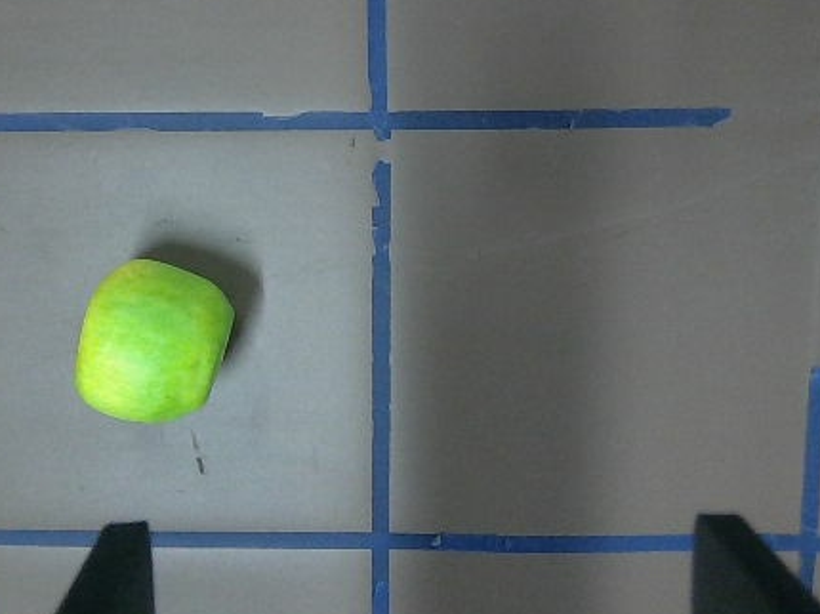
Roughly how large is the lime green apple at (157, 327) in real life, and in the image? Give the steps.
Real size: about 7.8 cm
Edge pixels: (130, 421), (175, 265)
Size in the image = sqrt((175 - 130)^2 + (421 - 265)^2) = 162 px
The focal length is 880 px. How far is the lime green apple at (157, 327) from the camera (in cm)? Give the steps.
Depth = focal length * real size / size in the image = 880 * 7.8 / 162 = 42.4 cm
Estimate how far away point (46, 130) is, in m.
0.476
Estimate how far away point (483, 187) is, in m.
0.471
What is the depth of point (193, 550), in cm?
50.5
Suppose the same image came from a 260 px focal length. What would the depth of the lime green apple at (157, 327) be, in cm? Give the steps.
Depth = focal length * real size / size in the image = 260 * 7.8 / 162 = 12.5 cm
